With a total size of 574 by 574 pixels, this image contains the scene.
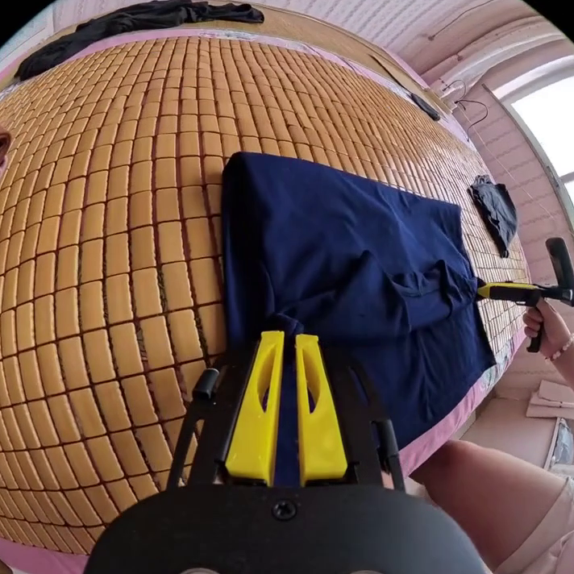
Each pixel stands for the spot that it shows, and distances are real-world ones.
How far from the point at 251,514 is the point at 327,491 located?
0.065 feet

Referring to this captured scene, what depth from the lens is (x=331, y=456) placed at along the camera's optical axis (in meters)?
0.056

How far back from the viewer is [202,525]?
0.103ft

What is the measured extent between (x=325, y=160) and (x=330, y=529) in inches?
14.21

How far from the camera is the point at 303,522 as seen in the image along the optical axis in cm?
3.3

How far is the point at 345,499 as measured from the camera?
0.038 m

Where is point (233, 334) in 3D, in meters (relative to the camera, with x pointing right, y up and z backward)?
(-0.045, -0.038, -0.183)

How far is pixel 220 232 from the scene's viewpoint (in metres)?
0.210

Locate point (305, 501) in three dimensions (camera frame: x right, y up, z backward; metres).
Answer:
(0.004, -0.050, -0.038)

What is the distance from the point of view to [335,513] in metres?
0.035

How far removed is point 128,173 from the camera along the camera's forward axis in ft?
0.598

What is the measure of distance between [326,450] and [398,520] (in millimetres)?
31

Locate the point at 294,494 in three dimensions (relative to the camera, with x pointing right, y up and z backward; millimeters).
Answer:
(2, -50, -40)

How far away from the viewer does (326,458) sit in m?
0.055

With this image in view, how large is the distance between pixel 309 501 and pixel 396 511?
0.022m

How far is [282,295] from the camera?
0.680ft
